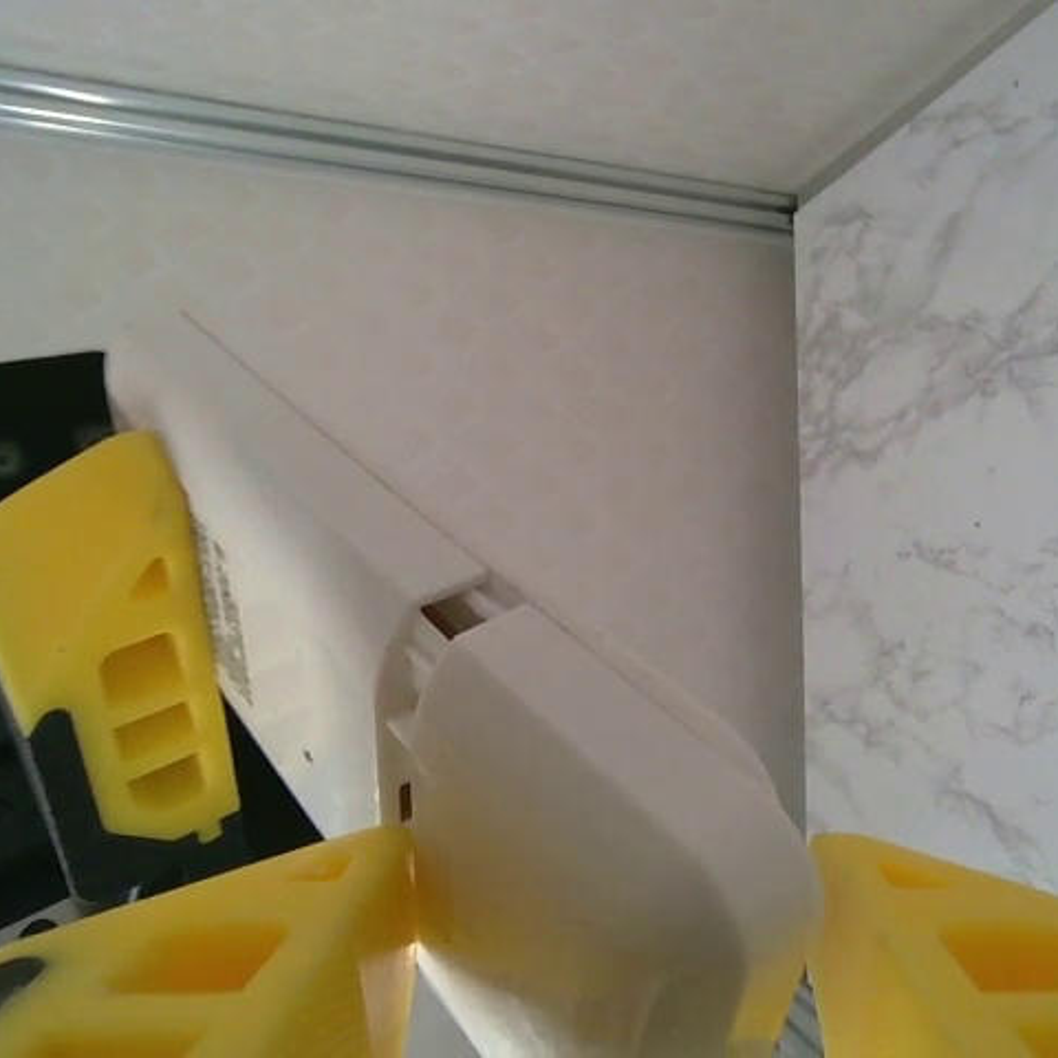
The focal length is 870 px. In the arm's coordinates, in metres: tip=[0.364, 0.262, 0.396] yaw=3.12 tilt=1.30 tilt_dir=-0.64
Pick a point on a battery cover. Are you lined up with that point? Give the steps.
Battery cover: pixel (580, 816)
Going straight down, the gripper lands: right of the image
Error right in the image ≈ 0.027 m, after correcting for the viewing angle (in raw pixels, the point is left of the landing spot)
Error up in the image ≈ 0.011 m
Image right, in the arm's axes = (cos(yaw), sin(yaw)) = (cos(3.12), sin(3.12)) = (-1.000, 0.022)
Image up, in the arm's axes = (-sin(yaw), cos(yaw)) = (-0.022, -1.000)
Move = error right · image right + error up · image up = 0.027 · (-1.000, 0.022) + 0.011 · (-0.022, -1.000) = (-0.027, -0.010) m
Target = tip + move = (0.364, 0.262) + (-0.027, -0.010) = (0.337, 0.252) m
Length of the move = √((-0.027)² + (-0.010)²) = 0.029 m
Lined up (within 0.02 m)? 0.029 ≥ 0.02, so no
